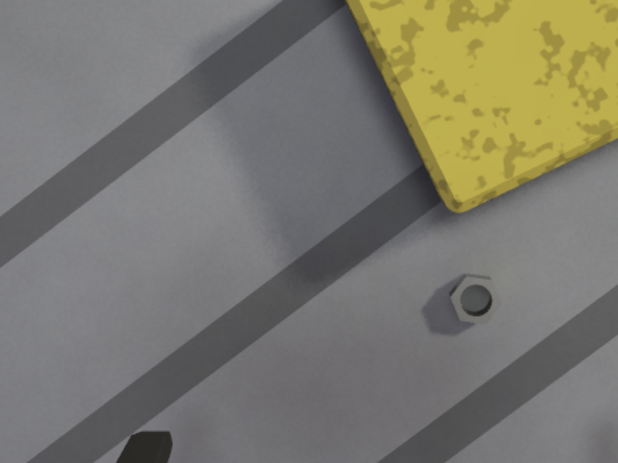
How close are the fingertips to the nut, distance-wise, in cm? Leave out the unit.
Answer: 3.9
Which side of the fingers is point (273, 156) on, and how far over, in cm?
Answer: left by 2.9
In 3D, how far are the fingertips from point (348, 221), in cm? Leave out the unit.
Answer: 5.1
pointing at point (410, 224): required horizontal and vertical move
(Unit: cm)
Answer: right by 0.1; up by 1.4
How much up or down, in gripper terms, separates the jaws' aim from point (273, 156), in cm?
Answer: up by 2.7
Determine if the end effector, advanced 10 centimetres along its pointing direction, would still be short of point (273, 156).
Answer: no
